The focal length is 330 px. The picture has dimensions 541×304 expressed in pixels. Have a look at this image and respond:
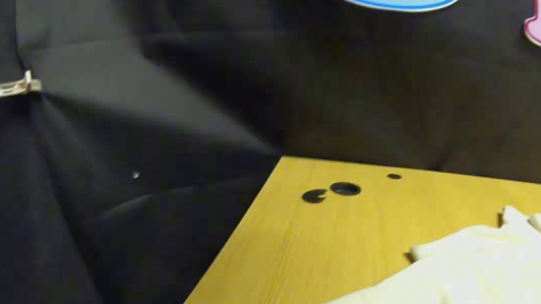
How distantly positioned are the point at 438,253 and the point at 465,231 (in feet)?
0.27

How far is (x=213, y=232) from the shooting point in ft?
2.07

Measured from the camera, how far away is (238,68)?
0.55 m

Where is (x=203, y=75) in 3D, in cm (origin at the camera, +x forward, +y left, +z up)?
(56.5, 11.6, 15.8)

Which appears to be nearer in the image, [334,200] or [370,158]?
[334,200]

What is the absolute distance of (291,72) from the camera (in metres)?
0.55

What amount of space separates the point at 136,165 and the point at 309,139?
330 millimetres

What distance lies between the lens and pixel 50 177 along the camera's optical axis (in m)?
0.45

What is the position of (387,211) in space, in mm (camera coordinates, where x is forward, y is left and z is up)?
(449, -174, -95)

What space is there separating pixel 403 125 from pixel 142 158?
1.594 ft

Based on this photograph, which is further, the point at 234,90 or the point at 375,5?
the point at 234,90

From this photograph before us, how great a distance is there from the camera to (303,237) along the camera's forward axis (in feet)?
1.27

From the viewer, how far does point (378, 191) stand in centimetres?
51.2

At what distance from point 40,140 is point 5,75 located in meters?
0.14

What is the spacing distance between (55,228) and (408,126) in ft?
2.15

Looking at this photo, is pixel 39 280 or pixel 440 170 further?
pixel 440 170

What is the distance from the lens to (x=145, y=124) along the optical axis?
55.5 centimetres

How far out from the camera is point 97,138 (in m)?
0.51

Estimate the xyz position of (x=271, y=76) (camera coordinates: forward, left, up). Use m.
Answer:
(0.558, -0.004, 0.150)

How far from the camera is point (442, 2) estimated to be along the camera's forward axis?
1.381ft

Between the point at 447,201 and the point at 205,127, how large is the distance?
45.3cm
